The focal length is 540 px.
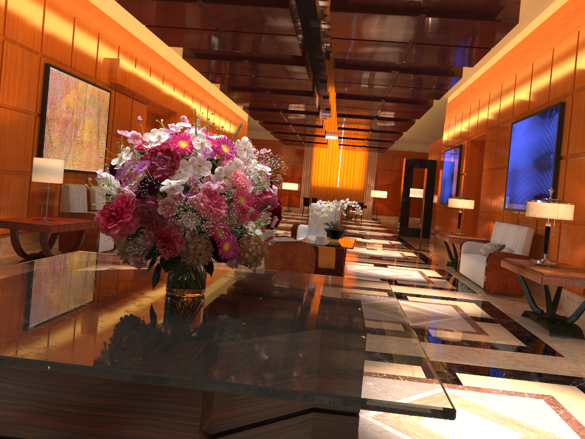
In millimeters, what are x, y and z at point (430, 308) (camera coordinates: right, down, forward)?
(1503, 970, 5903)

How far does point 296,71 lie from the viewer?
9560 mm

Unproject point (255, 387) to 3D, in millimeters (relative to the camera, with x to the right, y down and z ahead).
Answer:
(-76, 348, 1131)

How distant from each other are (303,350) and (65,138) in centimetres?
751

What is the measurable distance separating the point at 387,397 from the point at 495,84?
405 inches

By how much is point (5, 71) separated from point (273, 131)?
1380 centimetres

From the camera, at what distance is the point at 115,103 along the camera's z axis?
963cm

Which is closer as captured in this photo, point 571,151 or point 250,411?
point 250,411

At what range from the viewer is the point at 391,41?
718cm

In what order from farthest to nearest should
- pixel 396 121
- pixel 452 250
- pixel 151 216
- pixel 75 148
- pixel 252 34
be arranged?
pixel 396 121
pixel 452 250
pixel 75 148
pixel 252 34
pixel 151 216

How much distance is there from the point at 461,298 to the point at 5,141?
5.95 meters

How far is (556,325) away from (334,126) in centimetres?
1945

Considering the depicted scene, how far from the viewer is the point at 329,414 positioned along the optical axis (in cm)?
167

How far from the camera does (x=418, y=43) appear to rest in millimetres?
7226

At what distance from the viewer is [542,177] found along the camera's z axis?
7.27 meters

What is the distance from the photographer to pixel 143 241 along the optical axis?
1.78 meters

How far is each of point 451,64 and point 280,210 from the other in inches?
278

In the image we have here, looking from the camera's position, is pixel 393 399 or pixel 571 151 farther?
pixel 571 151

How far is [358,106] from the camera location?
12685 mm

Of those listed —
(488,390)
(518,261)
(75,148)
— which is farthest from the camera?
(75,148)

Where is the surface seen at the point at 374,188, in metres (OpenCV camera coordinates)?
(4.39, -1.67, 28.59)

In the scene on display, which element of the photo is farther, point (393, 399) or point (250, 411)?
point (250, 411)

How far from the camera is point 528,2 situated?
769 cm
